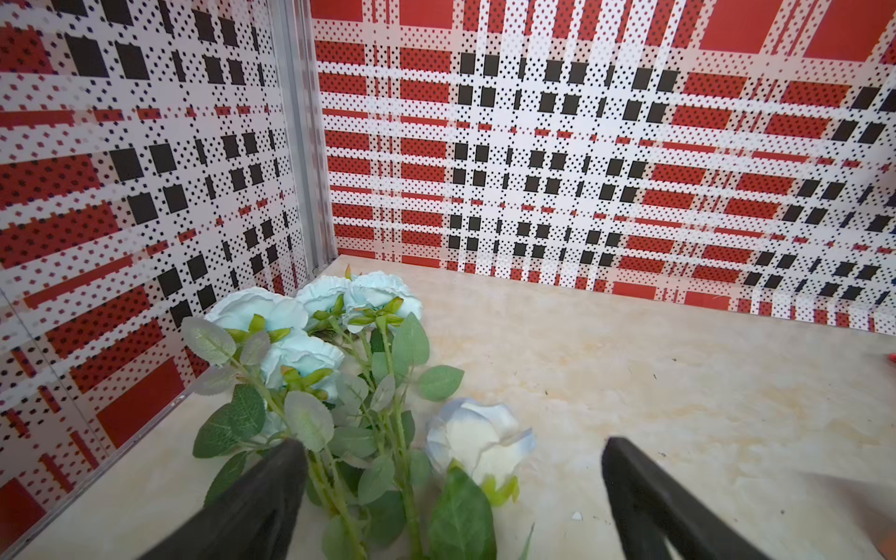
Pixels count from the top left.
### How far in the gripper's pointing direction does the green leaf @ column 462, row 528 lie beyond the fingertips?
33 millimeters

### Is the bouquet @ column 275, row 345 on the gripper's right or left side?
left

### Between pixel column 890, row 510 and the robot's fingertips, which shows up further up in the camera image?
the robot's fingertips

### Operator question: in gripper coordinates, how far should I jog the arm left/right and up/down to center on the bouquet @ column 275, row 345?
147 millimeters left and 77 millimeters down

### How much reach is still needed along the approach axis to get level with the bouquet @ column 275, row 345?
147 millimeters

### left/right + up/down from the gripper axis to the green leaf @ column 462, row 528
5 millimeters right and 105 millimeters down

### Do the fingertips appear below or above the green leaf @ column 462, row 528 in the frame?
above

